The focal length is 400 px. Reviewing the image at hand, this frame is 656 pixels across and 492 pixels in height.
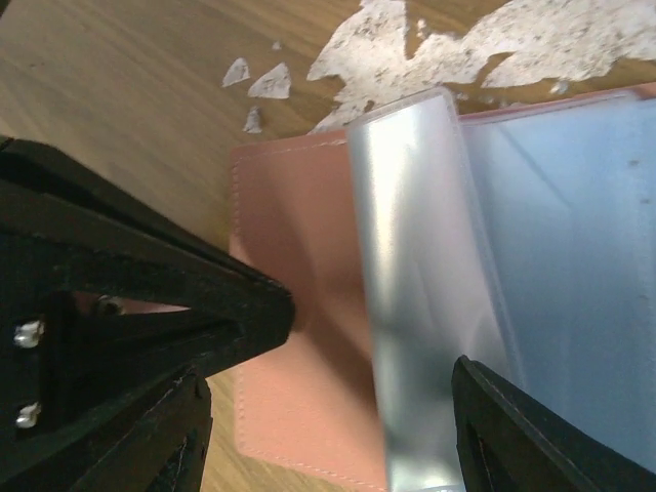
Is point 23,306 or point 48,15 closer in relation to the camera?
point 23,306

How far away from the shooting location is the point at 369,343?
114mm

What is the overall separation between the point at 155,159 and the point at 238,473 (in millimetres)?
124

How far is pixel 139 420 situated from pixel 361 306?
6.4 centimetres

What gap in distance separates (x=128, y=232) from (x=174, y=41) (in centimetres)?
10.5

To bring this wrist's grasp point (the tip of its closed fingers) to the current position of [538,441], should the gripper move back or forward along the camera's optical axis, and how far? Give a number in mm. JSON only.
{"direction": "back", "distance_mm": 35}

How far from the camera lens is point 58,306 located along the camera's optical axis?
92 millimetres

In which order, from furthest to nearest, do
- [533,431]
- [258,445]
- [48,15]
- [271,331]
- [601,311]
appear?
[48,15], [258,445], [271,331], [601,311], [533,431]

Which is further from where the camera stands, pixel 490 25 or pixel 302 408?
pixel 302 408

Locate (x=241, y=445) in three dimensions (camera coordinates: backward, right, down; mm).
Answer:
(-142, -31, 70)

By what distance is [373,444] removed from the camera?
4.53 inches

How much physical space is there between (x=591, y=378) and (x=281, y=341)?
7.9 cm

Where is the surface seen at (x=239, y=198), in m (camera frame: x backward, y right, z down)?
(-0.140, -0.032, -0.017)

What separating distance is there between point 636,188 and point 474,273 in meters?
0.038

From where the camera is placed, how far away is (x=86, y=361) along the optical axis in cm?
10.4

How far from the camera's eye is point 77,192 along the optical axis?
9.5 centimetres

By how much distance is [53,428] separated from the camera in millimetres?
88

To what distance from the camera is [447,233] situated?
0.091 meters

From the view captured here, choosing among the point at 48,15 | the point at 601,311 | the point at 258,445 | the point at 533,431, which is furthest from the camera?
the point at 48,15

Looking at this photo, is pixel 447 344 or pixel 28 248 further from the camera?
pixel 447 344

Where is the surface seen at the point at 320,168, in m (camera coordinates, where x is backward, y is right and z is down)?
(-0.122, -0.003, -0.024)

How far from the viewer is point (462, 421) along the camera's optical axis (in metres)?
0.092

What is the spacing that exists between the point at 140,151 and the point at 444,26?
12.6 centimetres

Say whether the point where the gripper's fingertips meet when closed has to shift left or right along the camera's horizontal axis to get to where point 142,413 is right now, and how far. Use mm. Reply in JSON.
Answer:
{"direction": "left", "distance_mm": 33}

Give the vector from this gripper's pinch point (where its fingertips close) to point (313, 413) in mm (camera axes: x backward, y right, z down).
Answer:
(-31, -6, 20)

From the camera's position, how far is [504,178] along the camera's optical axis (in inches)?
3.70

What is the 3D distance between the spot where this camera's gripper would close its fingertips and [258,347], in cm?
2.9
